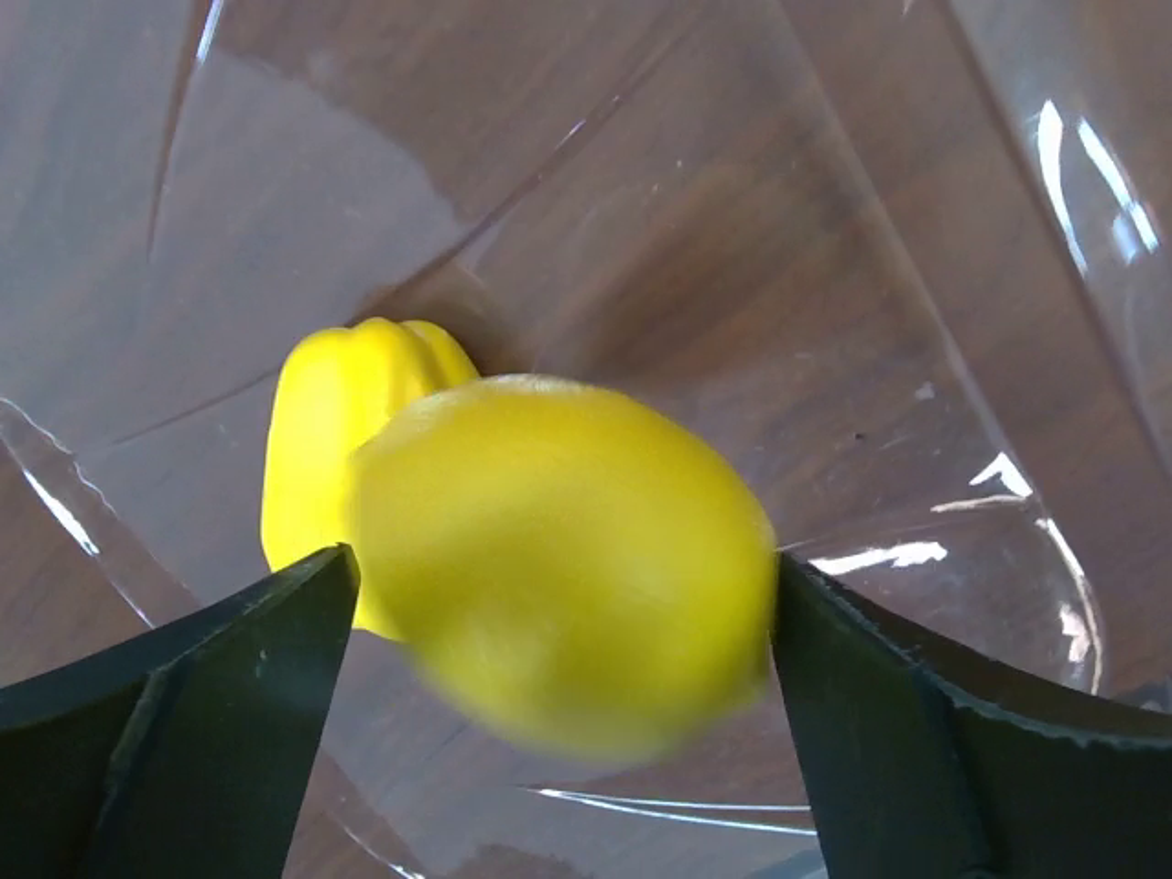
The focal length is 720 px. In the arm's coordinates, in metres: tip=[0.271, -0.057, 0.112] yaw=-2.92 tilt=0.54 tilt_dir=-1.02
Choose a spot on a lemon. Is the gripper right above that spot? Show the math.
Lemon: pixel (568, 559)
Spot straight below the gripper: (558, 563)
Offset right in the picture ≈ 0.008 m
Offset up in the picture ≈ 0.015 m
Picture right, in the arm's axes = (cos(yaw), sin(yaw)) = (cos(-2.92), sin(-2.92)) = (-0.976, -0.220)
Picture up, in the arm's axes = (-sin(yaw), cos(yaw)) = (0.220, -0.976)
Move = offset right × picture right + offset up × picture up = 0.008 × (-0.976, -0.220) + 0.015 × (0.220, -0.976) = (-0.005, -0.016) m
Target = tip + move = (0.271, -0.057) + (-0.005, -0.016) = (0.266, -0.073) m
Length of the move = √((-0.005)² + (-0.016)²) = 0.017 m
Lined up (within 0.02 m)? 0.017 < 0.02, so yes
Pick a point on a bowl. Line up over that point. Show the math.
Bowl: pixel (1081, 165)
Spot straight below the gripper: (558, 563)
Offset right in the picture ≈ 0.124 m
Offset up in the picture ≈ 0.082 m
Picture right, in the arm's axes = (cos(yaw), sin(yaw)) = (cos(-2.92), sin(-2.92)) = (-0.976, -0.220)
Picture up, in the arm's axes = (-sin(yaw), cos(yaw)) = (0.220, -0.976)
Move = offset right × picture right + offset up × picture up = 0.124 × (-0.976, -0.220) + 0.082 × (0.220, -0.976) = (-0.103, -0.107) m
Target = tip + move = (0.271, -0.057) + (-0.103, -0.107) = (0.168, -0.164) m
Length of the move = √((-0.103)² + (-0.107)²) = 0.149 m
Lined up already (within 0.02 m)? 0.149 ≥ 0.02, so no
